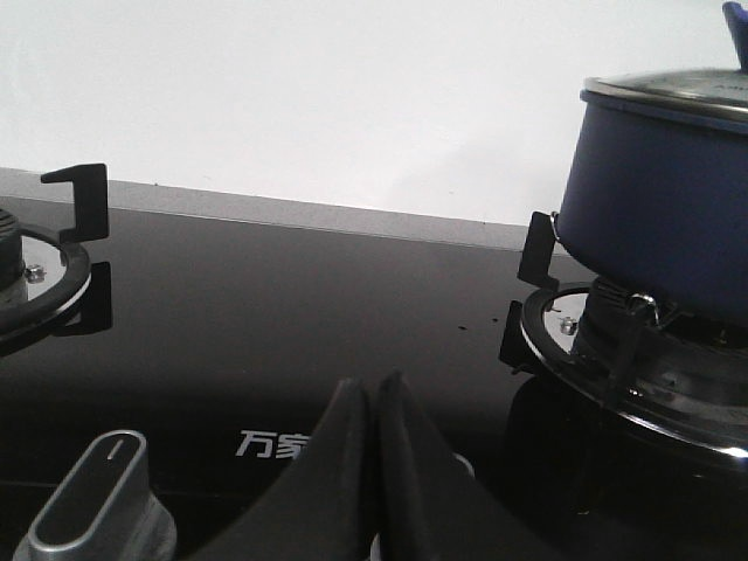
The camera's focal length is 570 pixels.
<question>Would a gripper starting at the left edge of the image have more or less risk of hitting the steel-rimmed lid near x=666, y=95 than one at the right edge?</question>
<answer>less</answer>
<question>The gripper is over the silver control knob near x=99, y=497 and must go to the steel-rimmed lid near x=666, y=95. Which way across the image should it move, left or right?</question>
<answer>right</answer>
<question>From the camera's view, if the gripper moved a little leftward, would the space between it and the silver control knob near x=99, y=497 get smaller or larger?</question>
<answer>smaller</answer>
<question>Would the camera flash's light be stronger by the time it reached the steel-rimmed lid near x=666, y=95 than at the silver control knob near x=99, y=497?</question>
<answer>no</answer>
